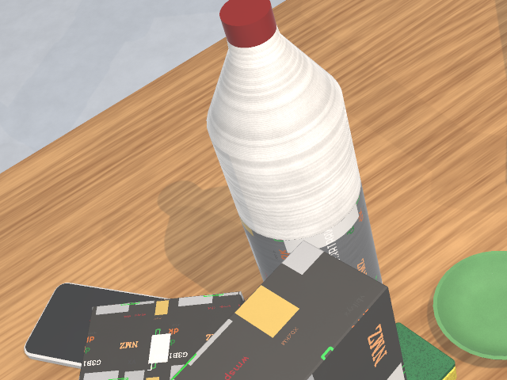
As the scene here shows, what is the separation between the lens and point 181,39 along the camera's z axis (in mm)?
2417

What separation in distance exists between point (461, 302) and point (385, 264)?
76 millimetres

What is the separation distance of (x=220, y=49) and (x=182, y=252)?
0.930 ft

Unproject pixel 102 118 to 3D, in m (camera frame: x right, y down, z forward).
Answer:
(-0.162, -0.077, 0.974)

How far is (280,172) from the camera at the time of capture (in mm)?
550

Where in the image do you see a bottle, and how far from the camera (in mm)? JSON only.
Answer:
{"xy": [286, 146], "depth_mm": 539}

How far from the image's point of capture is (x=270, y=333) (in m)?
0.410

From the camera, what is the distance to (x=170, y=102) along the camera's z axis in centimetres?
96.5

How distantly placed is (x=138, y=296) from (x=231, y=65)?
31.7 cm

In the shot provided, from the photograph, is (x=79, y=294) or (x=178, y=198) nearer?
(x=79, y=294)

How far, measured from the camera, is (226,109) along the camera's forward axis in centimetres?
54.5

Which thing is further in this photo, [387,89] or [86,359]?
[387,89]

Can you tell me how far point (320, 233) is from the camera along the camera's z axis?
1.957 ft

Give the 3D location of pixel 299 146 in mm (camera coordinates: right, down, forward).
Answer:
(27, -26, 540)

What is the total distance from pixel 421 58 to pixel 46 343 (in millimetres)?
461

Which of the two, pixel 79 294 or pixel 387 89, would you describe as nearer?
pixel 79 294

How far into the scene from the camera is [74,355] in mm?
761

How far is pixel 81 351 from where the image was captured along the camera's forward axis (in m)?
0.762
